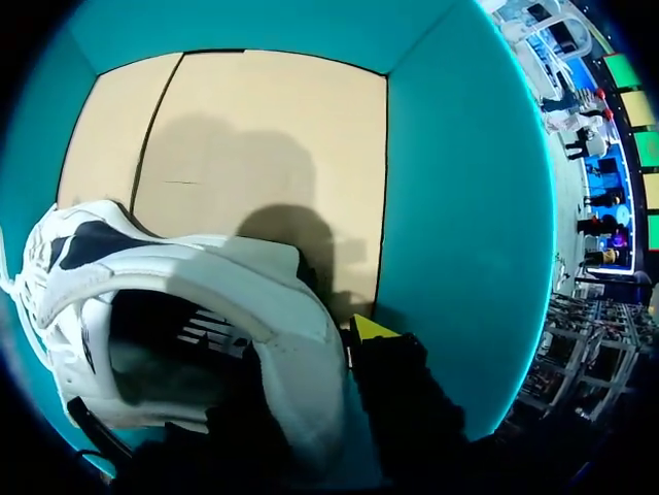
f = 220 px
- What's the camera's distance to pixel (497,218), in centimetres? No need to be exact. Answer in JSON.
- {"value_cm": 7}
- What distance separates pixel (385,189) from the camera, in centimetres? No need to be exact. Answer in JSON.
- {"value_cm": 18}
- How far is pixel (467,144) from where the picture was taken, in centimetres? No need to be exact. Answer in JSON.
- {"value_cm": 9}
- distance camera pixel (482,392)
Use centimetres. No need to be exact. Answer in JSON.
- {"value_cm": 6}
